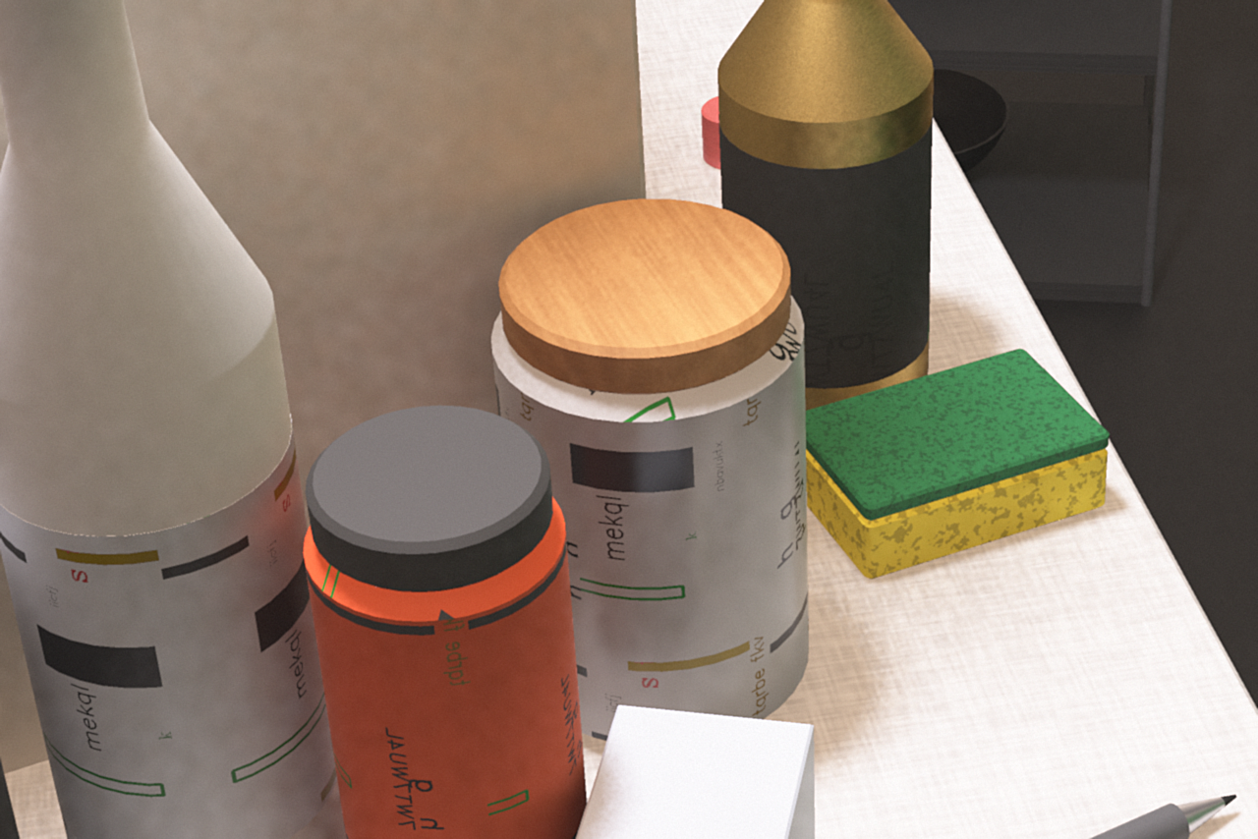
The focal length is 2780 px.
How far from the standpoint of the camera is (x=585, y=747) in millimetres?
809

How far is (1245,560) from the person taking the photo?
81.78 inches

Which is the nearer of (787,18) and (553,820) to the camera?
(553,820)

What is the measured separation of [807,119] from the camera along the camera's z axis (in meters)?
0.867

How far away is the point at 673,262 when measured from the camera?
75.7 cm

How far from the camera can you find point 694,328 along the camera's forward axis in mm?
730

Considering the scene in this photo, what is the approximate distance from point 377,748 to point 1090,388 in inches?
65.10

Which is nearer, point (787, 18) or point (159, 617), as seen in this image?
point (159, 617)

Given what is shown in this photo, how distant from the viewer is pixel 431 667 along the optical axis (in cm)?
65.7

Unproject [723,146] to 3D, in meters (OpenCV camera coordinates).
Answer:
(0.031, -0.088, 0.900)

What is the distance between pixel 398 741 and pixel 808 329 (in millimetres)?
286

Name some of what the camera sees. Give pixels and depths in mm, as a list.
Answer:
- jar (667, 450): 737 mm

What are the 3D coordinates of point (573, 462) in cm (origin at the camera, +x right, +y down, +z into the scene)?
(-1.5, 1.1, 74.5)

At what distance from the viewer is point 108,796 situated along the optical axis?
70.7 cm

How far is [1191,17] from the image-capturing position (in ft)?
9.136

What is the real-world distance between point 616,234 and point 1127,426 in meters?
1.508

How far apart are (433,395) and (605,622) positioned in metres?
0.087

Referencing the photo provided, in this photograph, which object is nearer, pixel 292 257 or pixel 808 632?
pixel 292 257
